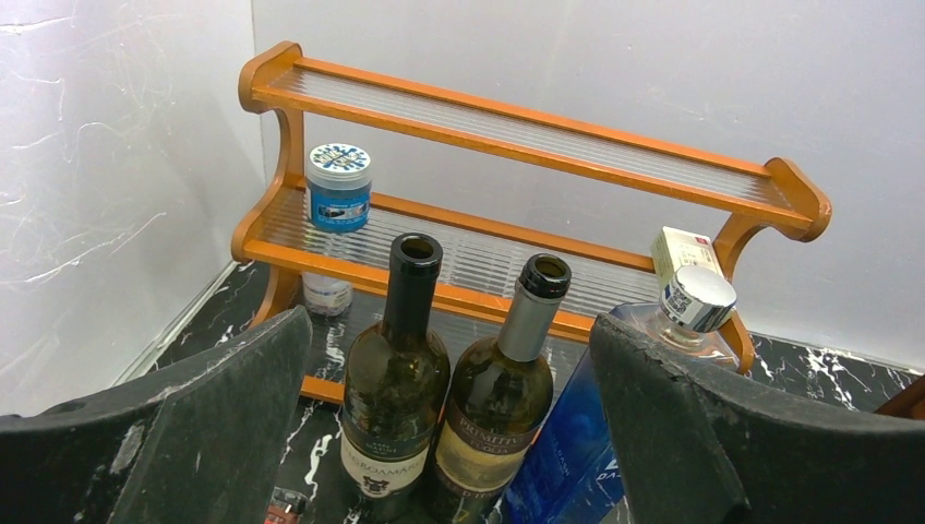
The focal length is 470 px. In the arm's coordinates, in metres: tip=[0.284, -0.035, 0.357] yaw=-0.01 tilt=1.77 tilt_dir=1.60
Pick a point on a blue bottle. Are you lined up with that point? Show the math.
Blue bottle: at (566, 486)
Going straight down, the gripper lands at: (426, 399)
Error right in the image ≈ 0.129 m
Error up in the image ≈ 0.066 m, ignoring height (the point only appears below the landing spot because of the viewpoint)
Image right, in the arm's axes = (cos(yaw), sin(yaw)) = (cos(-0.01), sin(-0.01)) = (1.000, -0.010)
Image up, in the arm's axes = (-sin(yaw), cos(yaw)) = (0.010, 1.000)
Move = error right · image right + error up · image up = 0.129 · (1.000, -0.010) + 0.066 · (0.010, 1.000) = (0.130, 0.065) m
Goal = tip + move = (0.284, -0.035) + (0.130, 0.065) = (0.414, 0.030) m
Distance to move = √(0.130² + 0.065²) = 0.145 m
Lined up (within 0.02 m)? 0.145 ≥ 0.02, so no
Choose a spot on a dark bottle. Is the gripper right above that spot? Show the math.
Dark bottle: at (396, 366)
Going straight down, the gripper lands at: (426, 399)
Error right in the image ≈ -0.010 m
Error up in the image ≈ 0.090 m
Image right, in the arm's axes = (cos(yaw), sin(yaw)) = (cos(-0.01), sin(-0.01)) = (1.000, -0.010)
Image up, in the arm's axes = (-sin(yaw), cos(yaw)) = (0.010, 1.000)
Move = error right · image right + error up · image up = -0.010 · (1.000, -0.010) + 0.090 · (0.010, 1.000) = (-0.009, 0.090) m
Goal = tip + move = (0.284, -0.035) + (-0.009, 0.090) = (0.275, 0.055) m
Distance to move = √((-0.009)² + 0.090²) = 0.090 m
Lined up (within 0.02 m)? 0.090 ≥ 0.02, so no
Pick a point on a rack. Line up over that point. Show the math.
Rack: at (290, 84)
Going straight down, the gripper lands at: (426, 399)
Error right in the image ≈ -0.134 m
Error up in the image ≈ 0.312 m
Image right, in the arm's axes = (cos(yaw), sin(yaw)) = (cos(-0.01), sin(-0.01)) = (1.000, -0.010)
Image up, in the arm's axes = (-sin(yaw), cos(yaw)) = (0.010, 1.000)
Move = error right · image right + error up · image up = -0.134 · (1.000, -0.010) + 0.312 · (0.010, 1.000) = (-0.131, 0.313) m
Goal = tip + move = (0.284, -0.035) + (-0.131, 0.313) = (0.153, 0.278) m
Distance to move = √((-0.131)² + 0.313²) = 0.339 m
Already lined up (within 0.02 m)? 0.339 ≥ 0.02, so no
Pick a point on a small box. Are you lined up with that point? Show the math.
Small box: at (682, 248)
Going straight down, the gripper lands at: (426, 399)
Error right in the image ≈ 0.276 m
Error up in the image ≈ 0.299 m
Image right, in the arm's axes = (cos(yaw), sin(yaw)) = (cos(-0.01), sin(-0.01)) = (1.000, -0.010)
Image up, in the arm's axes = (-sin(yaw), cos(yaw)) = (0.010, 1.000)
Move = error right · image right + error up · image up = 0.276 · (1.000, -0.010) + 0.299 · (0.010, 1.000) = (0.279, 0.296) m
Goal = tip + move = (0.284, -0.035) + (0.279, 0.296) = (0.563, 0.261) m
Distance to move = √(0.279² + 0.296²) = 0.407 m
Lined up (within 0.02 m)? 0.407 ≥ 0.02, so no
